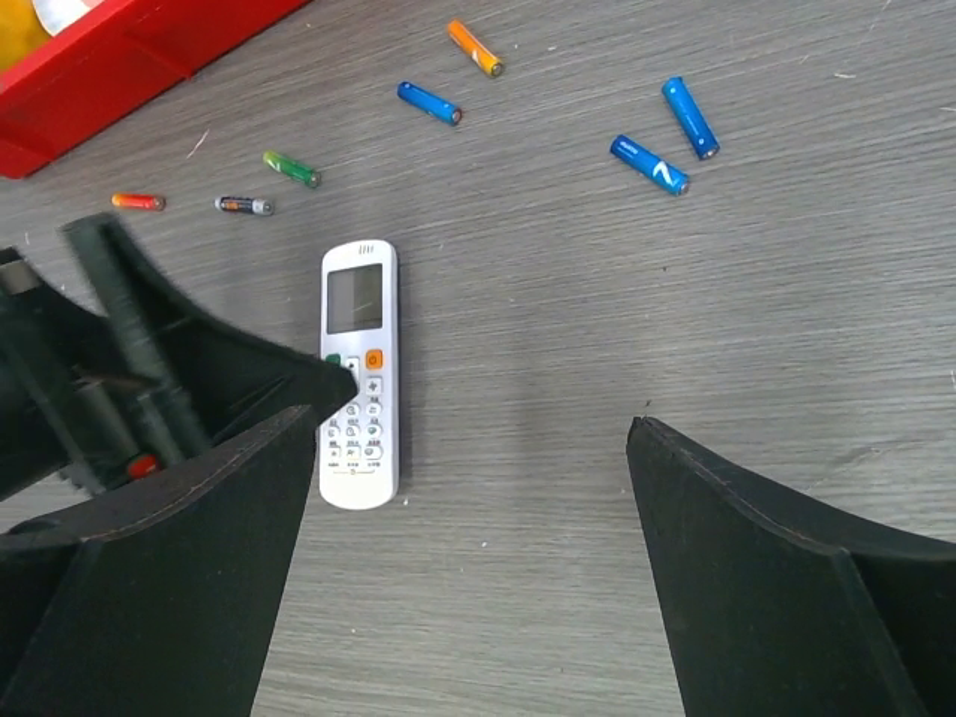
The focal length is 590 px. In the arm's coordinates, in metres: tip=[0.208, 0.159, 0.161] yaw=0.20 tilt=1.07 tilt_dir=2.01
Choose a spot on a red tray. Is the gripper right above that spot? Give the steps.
Red tray: pixel (127, 51)
Spot straight below the gripper: (596, 436)
Gap right in the picture ≈ -0.284 m
Gap up in the picture ≈ 0.245 m
Picture right, in the arm's axes = (cos(yaw), sin(yaw)) = (cos(0.20), sin(0.20)) = (0.980, 0.199)
Picture up, in the arm's axes = (-sin(yaw), cos(yaw)) = (-0.199, 0.980)
Move = gap right * picture right + gap up * picture up = -0.284 * (0.980, 0.199) + 0.245 * (-0.199, 0.980) = (-0.327, 0.184) m
Target = tip + move = (0.208, 0.159) + (-0.327, 0.184) = (-0.119, 0.343) m
Distance to move = sqrt((-0.327)^2 + 0.184^2) = 0.375 m
Lined up (within 0.02 m)? 0.375 >= 0.02, so no
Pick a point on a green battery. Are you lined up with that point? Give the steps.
Green battery: pixel (280, 163)
Spot straight below the gripper: (596, 436)
Gap right in the picture ≈ -0.190 m
Gap up in the picture ≈ 0.169 m
Picture right, in the arm's axes = (cos(yaw), sin(yaw)) = (cos(0.20), sin(0.20)) = (0.980, 0.199)
Picture up, in the arm's axes = (-sin(yaw), cos(yaw)) = (-0.199, 0.980)
Move = gap right * picture right + gap up * picture up = -0.190 * (0.980, 0.199) + 0.169 * (-0.199, 0.980) = (-0.220, 0.128) m
Target = tip + move = (0.208, 0.159) + (-0.220, 0.128) = (-0.012, 0.287) m
Distance to move = sqrt((-0.220)^2 + 0.128^2) = 0.255 m
Lined up (within 0.02 m)? 0.255 >= 0.02, so no
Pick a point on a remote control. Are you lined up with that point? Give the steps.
Remote control: pixel (360, 269)
Spot straight below the gripper: (596, 436)
Gap right in the picture ≈ -0.122 m
Gap up in the picture ≈ 0.090 m
Picture right, in the arm's axes = (cos(yaw), sin(yaw)) = (cos(0.20), sin(0.20)) = (0.980, 0.199)
Picture up, in the arm's axes = (-sin(yaw), cos(yaw)) = (-0.199, 0.980)
Move = gap right * picture right + gap up * picture up = -0.122 * (0.980, 0.199) + 0.090 * (-0.199, 0.980) = (-0.137, 0.064) m
Target = tip + move = (0.208, 0.159) + (-0.137, 0.064) = (0.071, 0.223) m
Distance to move = sqrt((-0.137)^2 + 0.064^2) = 0.151 m
Lined up (within 0.02 m)? 0.151 >= 0.02, so no
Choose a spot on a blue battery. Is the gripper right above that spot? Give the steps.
Blue battery: pixel (675, 90)
Spot straight below the gripper: (596, 436)
Gap right in the picture ≈ 0.046 m
Gap up in the picture ≈ 0.164 m
Picture right, in the arm's axes = (cos(yaw), sin(yaw)) = (cos(0.20), sin(0.20)) = (0.980, 0.199)
Picture up, in the arm's axes = (-sin(yaw), cos(yaw)) = (-0.199, 0.980)
Move = gap right * picture right + gap up * picture up = 0.046 * (0.980, 0.199) + 0.164 * (-0.199, 0.980) = (0.012, 0.170) m
Target = tip + move = (0.208, 0.159) + (0.012, 0.170) = (0.220, 0.329) m
Distance to move = sqrt(0.012^2 + 0.170^2) = 0.170 m
Lined up (within 0.02 m)? 0.170 >= 0.02, so no
